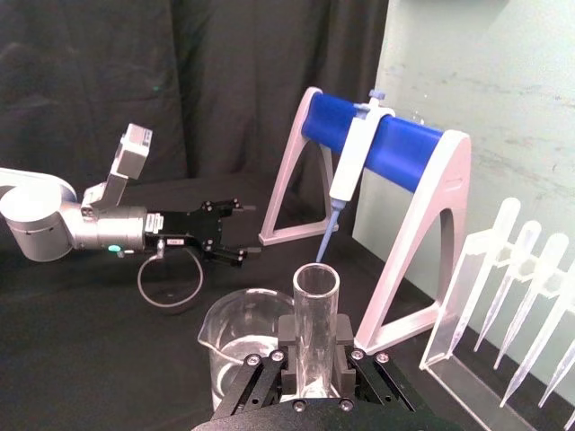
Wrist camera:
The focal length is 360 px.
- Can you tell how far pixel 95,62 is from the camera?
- 26.9 inches
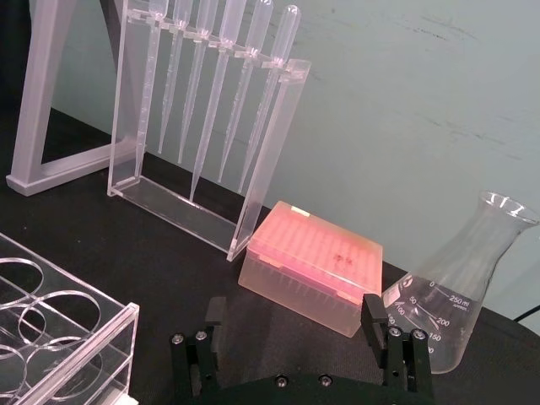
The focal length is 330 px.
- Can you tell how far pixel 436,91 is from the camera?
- 22.6 inches
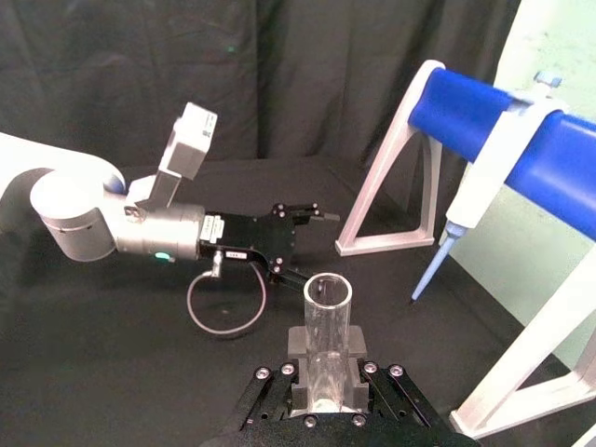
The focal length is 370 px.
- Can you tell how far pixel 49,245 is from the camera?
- 20.0 inches
